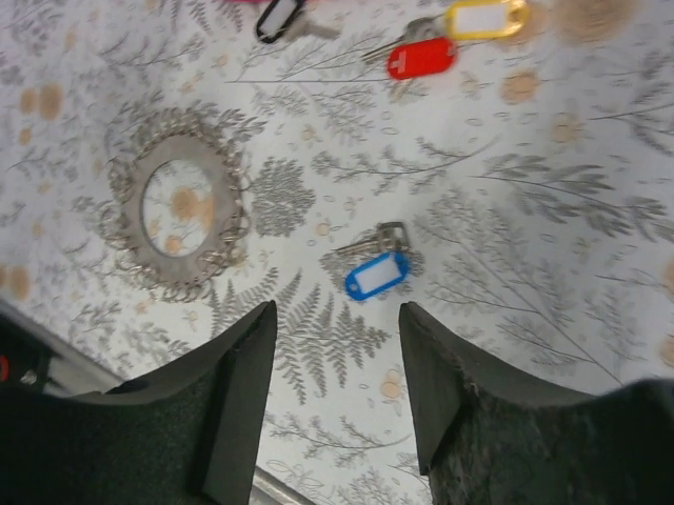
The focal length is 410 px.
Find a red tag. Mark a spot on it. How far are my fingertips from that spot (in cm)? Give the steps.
Where the fingertips would meet: at (338, 308), depth ≈ 14.9 cm
Red tag: at (427, 57), depth ≈ 25.9 cm
Ahead = object depth - fingertip depth = 25.9 - 14.9 = 11.0 cm
Right of the fingertips ≈ 5.5 cm
Down from the fingertips ≈ -14.5 cm
Distance = √(ahead² + right² + down²) = √(11.0² + 5.5² + (-14.5)²) = 19.0 cm
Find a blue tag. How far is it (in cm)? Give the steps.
Position in the image: (384, 273)
Edges: (346, 290), (406, 260)
Apparent size = √((406 - 346)² + (290 - 260)²) = 67 px
Actual size ≈ 4.9 cm
Depth = focal length · actual size / apparent size = 410 · 4.9 / 67 = 30.0 cm
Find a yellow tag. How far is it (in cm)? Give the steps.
Position in the image: (471, 18)
Edges: (445, 19), (527, 19)
Apparent size = 527 - 445 = 82 px
Actual size ≈ 4.8 cm
Depth = focal length · actual size / apparent size = 410 · 4.8 / 82 = 24.0 cm
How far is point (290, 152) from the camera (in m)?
0.313
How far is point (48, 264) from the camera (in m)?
0.435
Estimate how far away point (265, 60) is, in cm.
32.2
